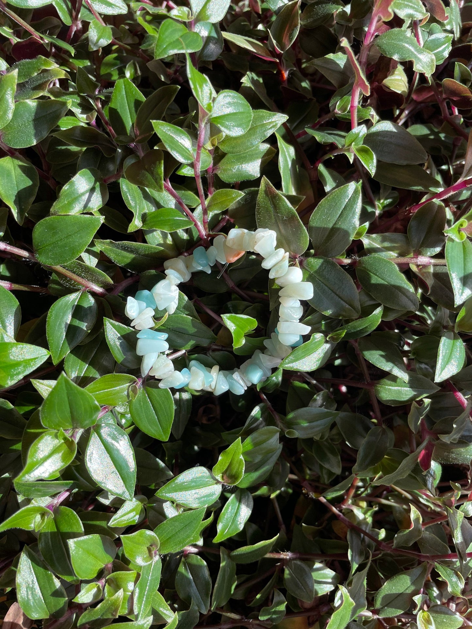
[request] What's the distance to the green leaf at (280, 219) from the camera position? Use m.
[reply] 0.222 metres
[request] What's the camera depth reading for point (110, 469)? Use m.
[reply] 0.212 metres
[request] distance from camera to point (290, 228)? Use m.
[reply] 0.223 metres
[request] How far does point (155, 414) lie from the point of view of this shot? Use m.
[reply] 0.219 metres
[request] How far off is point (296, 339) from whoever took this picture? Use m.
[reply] 0.220 metres
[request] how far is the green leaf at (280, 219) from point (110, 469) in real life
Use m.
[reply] 0.111 metres
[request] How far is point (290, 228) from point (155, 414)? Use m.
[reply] 0.086 metres
